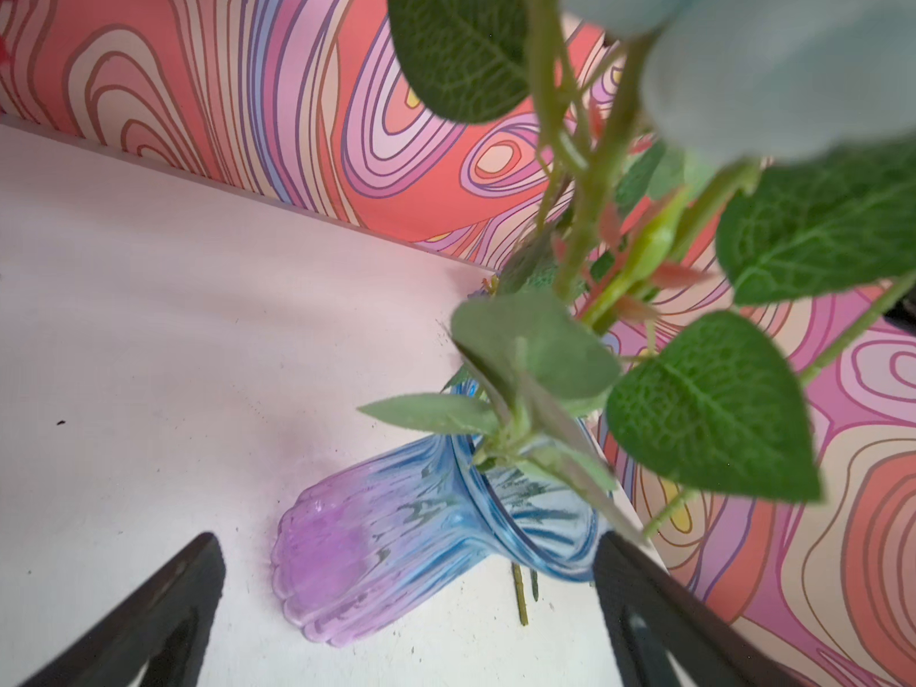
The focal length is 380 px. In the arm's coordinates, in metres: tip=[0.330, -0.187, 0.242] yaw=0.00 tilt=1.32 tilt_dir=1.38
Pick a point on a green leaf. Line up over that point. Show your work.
Green leaf: at (845, 220)
Where the gripper would land: (170, 676)
Offset right in the image ~ 0.015 m
Offset up in the image ~ 0.024 m
Image right, in the arm's axes = (cos(yaw), sin(yaw)) = (cos(0.00), sin(0.00)) = (1.000, 0.000)
Image up, in the arm's axes = (-sin(yaw), cos(yaw)) = (0.000, 1.000)
Move = offset right * image right + offset up * image up = 0.015 * (1.000, 0.000) + 0.024 * (0.000, 1.000) = (0.015, 0.024) m
New position = tip + move = (0.330, -0.187) + (0.015, 0.024) = (0.345, -0.163) m
Distance to move = sqrt(0.015**2 + 0.024**2) = 0.028 m
Lined up before the move (within 0.02 m)? 0.028 >= 0.02, so no
